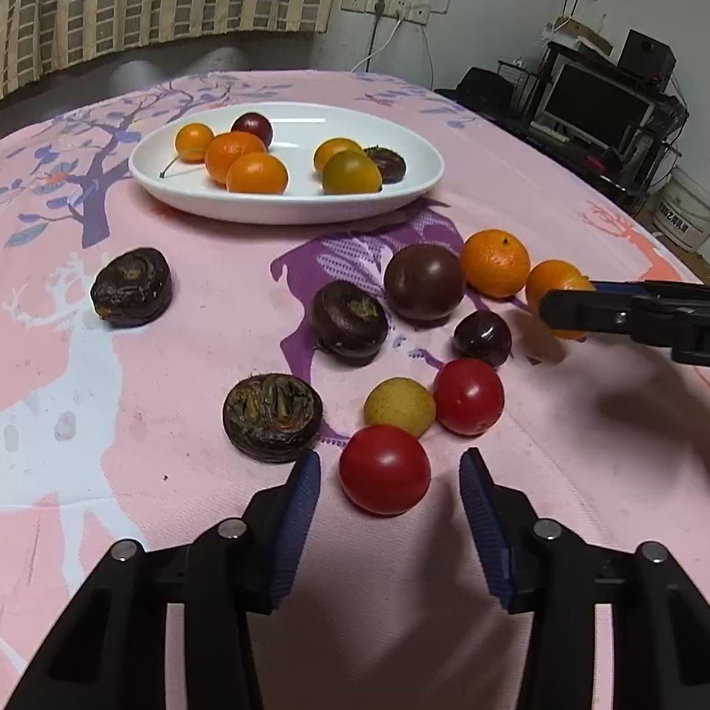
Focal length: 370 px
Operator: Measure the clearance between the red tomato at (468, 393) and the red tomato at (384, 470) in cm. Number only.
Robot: 2.6
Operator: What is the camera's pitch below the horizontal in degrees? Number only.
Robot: 51
